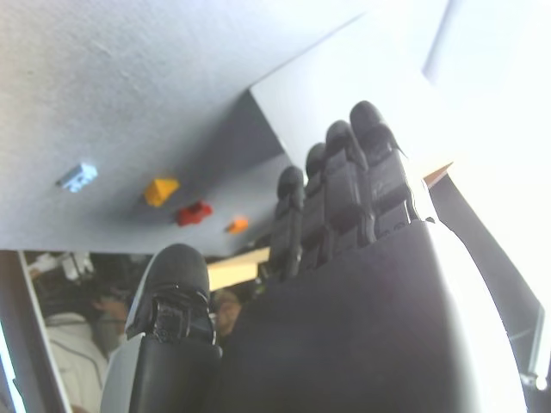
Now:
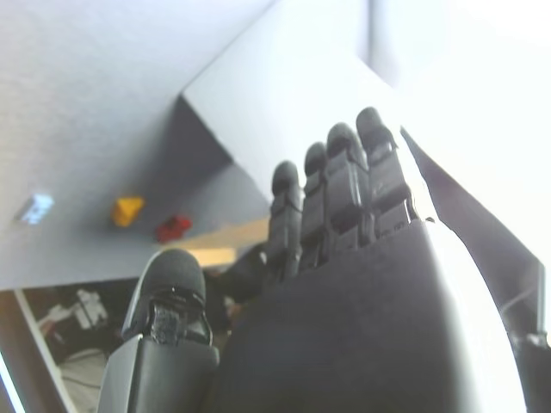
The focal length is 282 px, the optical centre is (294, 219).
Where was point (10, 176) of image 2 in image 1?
[66, 143]
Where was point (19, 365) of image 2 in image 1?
[14, 324]
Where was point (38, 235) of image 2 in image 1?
[72, 202]
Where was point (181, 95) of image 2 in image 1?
[247, 90]
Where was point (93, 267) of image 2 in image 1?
[111, 239]
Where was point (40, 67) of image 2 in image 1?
[130, 42]
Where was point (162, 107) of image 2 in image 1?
[226, 99]
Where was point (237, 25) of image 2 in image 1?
[318, 33]
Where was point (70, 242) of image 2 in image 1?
[98, 213]
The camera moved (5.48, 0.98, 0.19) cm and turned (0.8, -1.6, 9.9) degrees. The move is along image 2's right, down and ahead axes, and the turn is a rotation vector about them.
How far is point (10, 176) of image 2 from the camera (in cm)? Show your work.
Match in image 1: (66, 143)
Lens distortion: too large to triangulate
Estimated depth ≈ 24.9 cm
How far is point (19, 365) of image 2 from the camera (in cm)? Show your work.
Match in image 1: (14, 324)
Lens distortion: too large to triangulate
Estimated depth ≈ 49.0 cm
